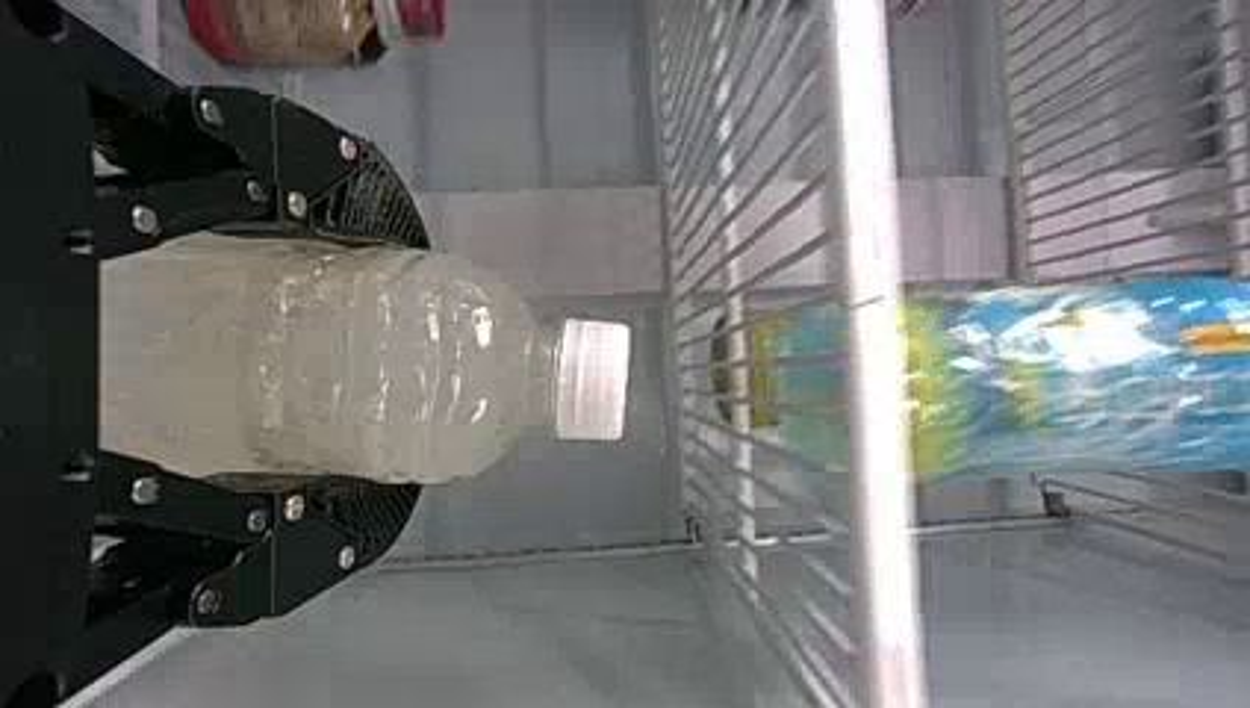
**If this photo were rotated 180 degrees, which side of the bottle at pixel (322, 361) would the white cap at pixel (591, 370) be on: right or left?**
left

**Before grasping, the arm should get the bottle at pixel (322, 361) into the image centre. Should the camera yaw right or left?**
left

